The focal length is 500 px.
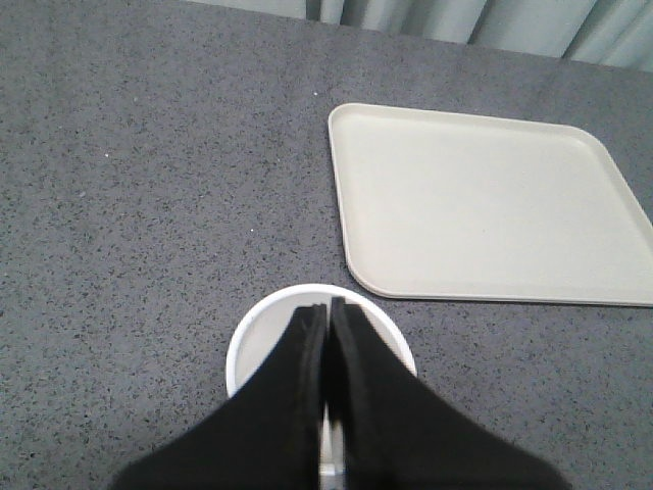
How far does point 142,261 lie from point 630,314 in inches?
15.33

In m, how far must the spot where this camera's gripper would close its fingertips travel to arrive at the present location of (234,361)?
0.134

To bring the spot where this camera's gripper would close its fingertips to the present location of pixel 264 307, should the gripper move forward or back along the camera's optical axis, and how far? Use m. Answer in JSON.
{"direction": "forward", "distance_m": 0.143}

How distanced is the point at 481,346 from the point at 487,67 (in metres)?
0.372

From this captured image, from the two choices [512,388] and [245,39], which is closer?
[512,388]

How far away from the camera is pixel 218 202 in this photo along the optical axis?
0.399 metres

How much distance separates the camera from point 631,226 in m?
0.487

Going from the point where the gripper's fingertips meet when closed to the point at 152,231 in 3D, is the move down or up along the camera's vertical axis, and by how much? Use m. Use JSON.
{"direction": "up", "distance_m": 0.028}

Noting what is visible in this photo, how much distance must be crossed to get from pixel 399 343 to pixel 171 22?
425mm

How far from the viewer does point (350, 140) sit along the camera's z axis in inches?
18.64

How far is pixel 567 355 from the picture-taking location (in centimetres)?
38.3

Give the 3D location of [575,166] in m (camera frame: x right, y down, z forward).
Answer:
(0.256, -0.059, 0.524)

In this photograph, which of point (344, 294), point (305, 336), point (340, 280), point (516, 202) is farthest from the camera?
point (516, 202)

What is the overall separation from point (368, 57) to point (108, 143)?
29.7cm

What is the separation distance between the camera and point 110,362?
0.309 meters

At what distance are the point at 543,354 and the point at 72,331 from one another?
0.327 meters

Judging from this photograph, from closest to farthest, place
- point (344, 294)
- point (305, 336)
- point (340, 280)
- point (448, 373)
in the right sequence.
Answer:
point (305, 336)
point (344, 294)
point (448, 373)
point (340, 280)

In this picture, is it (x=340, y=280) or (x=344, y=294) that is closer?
(x=344, y=294)

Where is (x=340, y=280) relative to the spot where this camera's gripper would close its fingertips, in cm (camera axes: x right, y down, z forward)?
(1.0, 0.9, 26.3)

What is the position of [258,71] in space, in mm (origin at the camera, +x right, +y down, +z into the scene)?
(-70, -154, 508)

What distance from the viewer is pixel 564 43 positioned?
64.0 centimetres

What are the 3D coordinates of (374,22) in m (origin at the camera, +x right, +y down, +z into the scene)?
(0.056, -0.240, 0.603)

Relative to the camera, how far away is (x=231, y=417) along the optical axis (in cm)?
6.8

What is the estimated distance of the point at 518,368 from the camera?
368mm

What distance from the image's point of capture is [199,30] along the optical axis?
1.736 feet

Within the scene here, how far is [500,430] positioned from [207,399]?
0.631 ft

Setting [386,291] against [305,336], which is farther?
[386,291]
